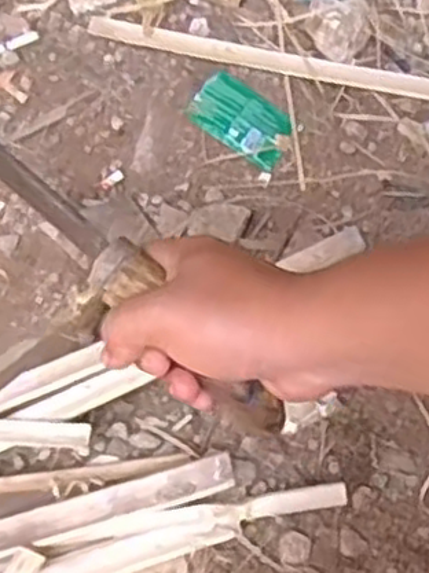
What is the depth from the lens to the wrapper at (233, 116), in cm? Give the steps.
Opposite edges: (194, 95), (281, 155)
True span across the view ≈ 9.6 cm
Apparent span = √((281 - 194)² + (155 - 95)²) = 106 px
Focal length ≈ 870 px
Distance from the camera = focal length · true span / apparent span = 870 · 9.6 / 106 = 78.8 cm
